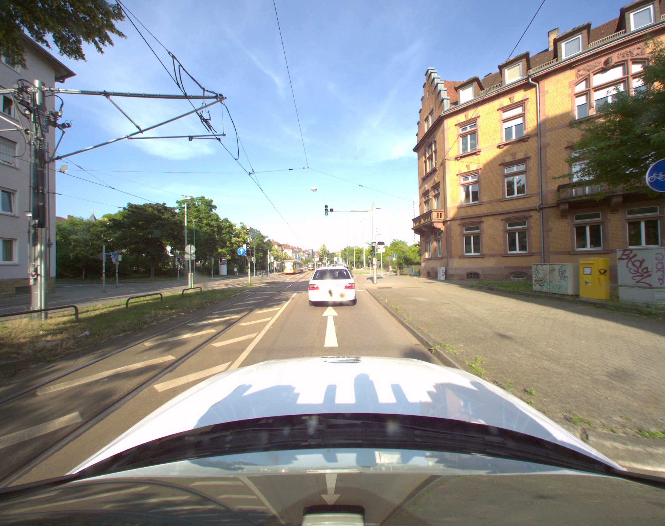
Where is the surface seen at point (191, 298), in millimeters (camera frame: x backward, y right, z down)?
(-11677, -6859, 1722)

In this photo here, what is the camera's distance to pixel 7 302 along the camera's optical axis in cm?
1350

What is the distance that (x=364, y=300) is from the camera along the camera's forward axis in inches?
412

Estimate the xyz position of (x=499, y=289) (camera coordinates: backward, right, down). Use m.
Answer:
(-10.88, 7.12, 1.22)

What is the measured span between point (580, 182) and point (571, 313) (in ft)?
18.9

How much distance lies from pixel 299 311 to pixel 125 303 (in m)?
8.23

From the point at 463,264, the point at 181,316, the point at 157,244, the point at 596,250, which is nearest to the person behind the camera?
the point at 181,316

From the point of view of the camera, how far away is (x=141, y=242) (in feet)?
113

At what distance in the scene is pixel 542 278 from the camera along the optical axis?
912cm

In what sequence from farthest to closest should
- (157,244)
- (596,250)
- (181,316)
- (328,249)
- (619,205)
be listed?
(328,249) > (157,244) > (596,250) > (619,205) > (181,316)

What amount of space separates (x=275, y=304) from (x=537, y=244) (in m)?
16.3

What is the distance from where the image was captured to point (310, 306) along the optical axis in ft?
30.4

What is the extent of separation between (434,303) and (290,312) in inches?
194

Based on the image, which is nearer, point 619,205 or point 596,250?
point 619,205

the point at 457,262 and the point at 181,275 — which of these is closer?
the point at 457,262

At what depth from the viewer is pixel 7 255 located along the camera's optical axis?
583 inches

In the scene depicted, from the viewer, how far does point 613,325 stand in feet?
16.7

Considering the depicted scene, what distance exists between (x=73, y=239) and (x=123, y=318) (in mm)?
57626

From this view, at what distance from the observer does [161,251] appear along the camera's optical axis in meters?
38.2

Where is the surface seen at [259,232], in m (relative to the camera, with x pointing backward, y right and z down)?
(-76.20, -23.84, -8.74)

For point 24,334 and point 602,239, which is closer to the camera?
point 24,334

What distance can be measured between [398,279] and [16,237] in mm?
26011

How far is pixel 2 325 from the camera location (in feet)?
22.3
